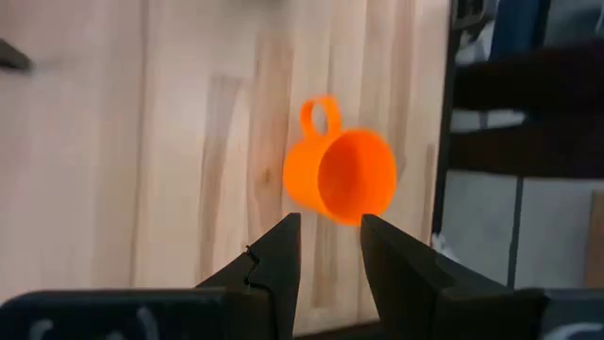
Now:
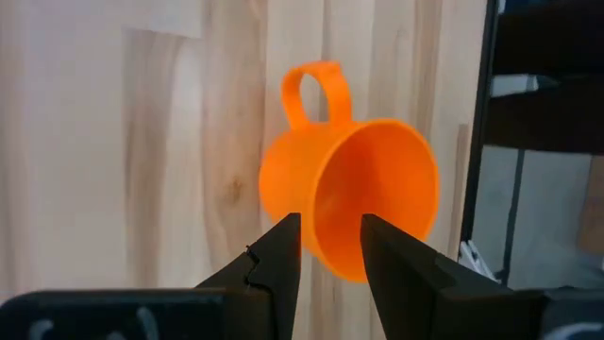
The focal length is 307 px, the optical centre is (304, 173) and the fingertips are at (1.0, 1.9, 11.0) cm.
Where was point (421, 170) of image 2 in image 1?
[384, 165]
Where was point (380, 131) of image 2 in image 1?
[355, 137]
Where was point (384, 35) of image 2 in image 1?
[369, 79]
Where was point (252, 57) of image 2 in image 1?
[282, 93]
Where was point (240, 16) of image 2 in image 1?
[276, 67]
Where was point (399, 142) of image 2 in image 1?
[368, 145]
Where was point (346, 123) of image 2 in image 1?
[338, 131]
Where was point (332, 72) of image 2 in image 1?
[330, 101]
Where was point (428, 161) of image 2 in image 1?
[389, 159]
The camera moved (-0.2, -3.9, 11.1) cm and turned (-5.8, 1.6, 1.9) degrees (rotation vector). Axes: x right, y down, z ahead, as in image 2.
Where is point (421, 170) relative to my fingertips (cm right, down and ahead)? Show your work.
Match in image 1: (384, 165)
Lens distortion: small
With the camera's turn undone = (384, 165) rotated by (5.8, -1.6, -1.9) degrees = (375, 131)
Shift in x = 375 − 421 = -46 px
Pixels from centre = 375 − 304 = 71 px
Depth = (focal length × move right − pixels from centre × move ahead) / shift = (307 × (-0.2) − 71 × 11.1) / (-46) = (-61.4 − 788.1) / (-46) = -849.5 / (-46) = 18.5 cm
Right of the camera = (x − centre x) × depth / focal length = (421 − 304) × 18.5 / 307 = 7.1 cm
Down from the camera = (y − centre y) × depth / focal length = (170 − 173) × 18.5 / 307 = -0.2 cm
From the fingertips = (right, down, depth) − fingertips = (7.1, -0.2, 18.5) − (1.0, 1.9, 11.0) = (6.1, -2.1, 7.5) cm
Is that point where the fingertips would close? no
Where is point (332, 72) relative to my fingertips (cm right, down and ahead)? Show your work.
Match in image 1: (330, 101)
Lens distortion: small, but the shift is too small to rely on once the turn is undone
Depth ≈ 15.1 cm
Right of the camera = (x − centre x) × depth / focal length = (332 − 304) × 15.1 / 307 = 1.4 cm
Down from the camera = (y − centre y) × depth / focal length = (72 − 173) × 15.1 / 307 = -5.0 cm
From the fingertips = (right, down, depth) − fingertips = (1.4, -5.0, 15.1) − (1.0, 1.9, 11.0) = (0.4, -6.9, 4.1) cm
Is that point where the fingertips would close? no
